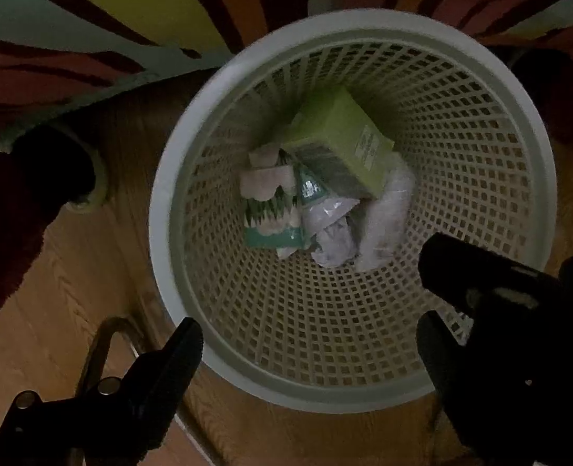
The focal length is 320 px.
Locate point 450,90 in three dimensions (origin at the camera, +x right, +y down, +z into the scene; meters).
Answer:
(0.107, -0.096, 0.180)

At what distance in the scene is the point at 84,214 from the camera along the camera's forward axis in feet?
1.229

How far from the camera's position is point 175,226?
6.06 inches

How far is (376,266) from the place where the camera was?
317 mm

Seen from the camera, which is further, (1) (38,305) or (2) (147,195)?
(1) (38,305)

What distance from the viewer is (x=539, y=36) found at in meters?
0.160

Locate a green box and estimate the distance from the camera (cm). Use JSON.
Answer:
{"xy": [344, 140], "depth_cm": 23.7}

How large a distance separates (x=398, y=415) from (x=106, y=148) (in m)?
0.666

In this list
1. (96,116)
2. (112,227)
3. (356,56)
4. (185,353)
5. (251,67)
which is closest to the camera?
(185,353)

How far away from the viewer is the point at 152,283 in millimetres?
412

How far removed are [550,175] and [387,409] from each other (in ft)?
1.752

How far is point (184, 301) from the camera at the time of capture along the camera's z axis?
16.4cm

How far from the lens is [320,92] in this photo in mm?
237

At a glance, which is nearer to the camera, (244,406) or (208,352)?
(208,352)

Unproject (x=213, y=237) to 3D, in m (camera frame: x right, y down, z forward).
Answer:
(-0.050, 0.003, 0.219)

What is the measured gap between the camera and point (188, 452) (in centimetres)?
54.3

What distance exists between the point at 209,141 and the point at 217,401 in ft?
1.593

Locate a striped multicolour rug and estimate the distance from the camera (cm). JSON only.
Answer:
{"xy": [99, 3], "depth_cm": 8.0}

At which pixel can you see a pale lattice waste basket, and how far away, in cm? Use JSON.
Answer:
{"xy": [183, 192], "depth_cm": 15.1}

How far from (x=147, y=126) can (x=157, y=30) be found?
251 millimetres
